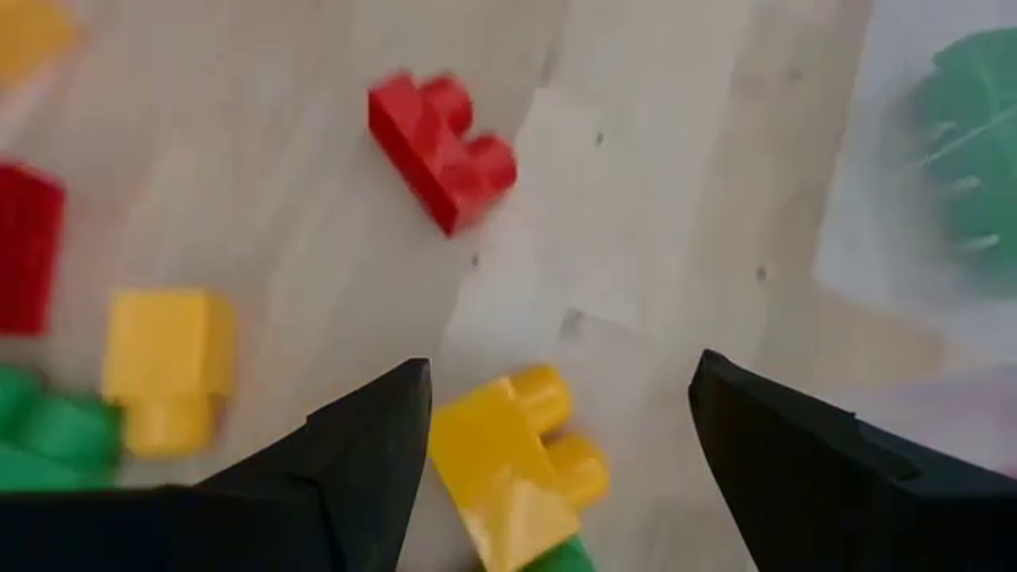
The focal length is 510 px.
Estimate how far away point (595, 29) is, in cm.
26.0
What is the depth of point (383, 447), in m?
0.08
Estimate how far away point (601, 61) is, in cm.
25.7
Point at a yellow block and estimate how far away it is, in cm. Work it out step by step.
Position in the image: (170, 355)
Edge pixels: (169, 291), (169, 455)
Apparent size = 455 - 291 = 164 px
Real size ≈ 5.8 cm
Distance from the camera = focal length × real size / apparent size = 510 × 5.8 / 164 = 18.0 cm
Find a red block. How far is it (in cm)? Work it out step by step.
Position in the image: (456, 172)
Edge pixels: (394, 76), (489, 207)
Apparent size = √((489 - 394)² + (207 - 76)²) = 162 px
Real size ≈ 6.5 cm
Distance from the camera = focal length × real size / apparent size = 510 × 6.5 / 162 = 20.5 cm
